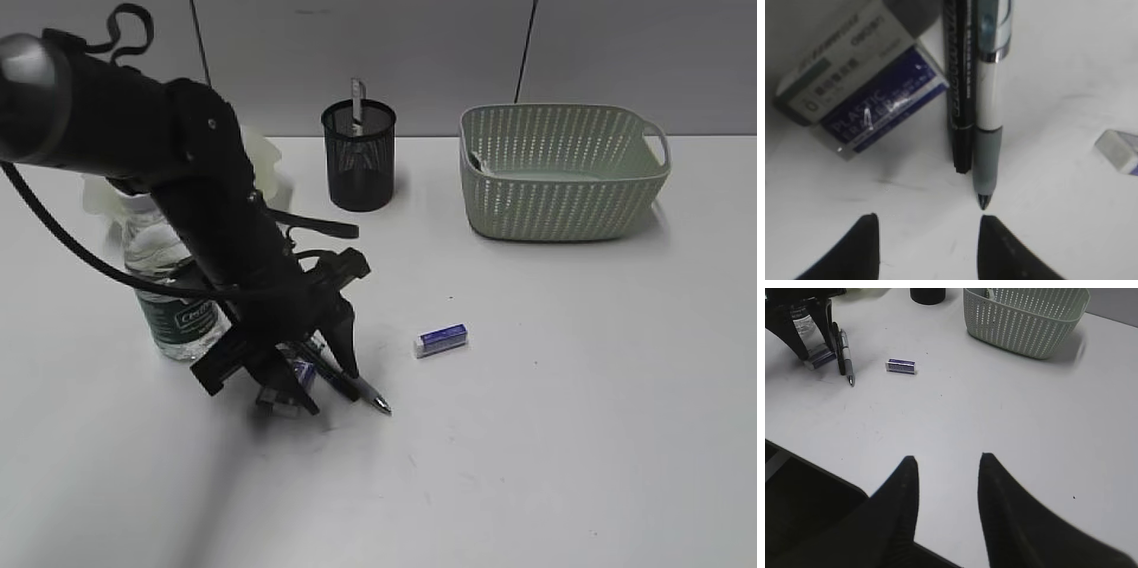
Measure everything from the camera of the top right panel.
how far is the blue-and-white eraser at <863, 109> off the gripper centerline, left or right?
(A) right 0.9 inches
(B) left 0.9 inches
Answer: (B)
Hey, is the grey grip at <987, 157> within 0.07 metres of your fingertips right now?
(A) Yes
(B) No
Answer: (A)
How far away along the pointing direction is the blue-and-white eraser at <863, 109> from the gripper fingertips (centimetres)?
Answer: 1.4 centimetres.
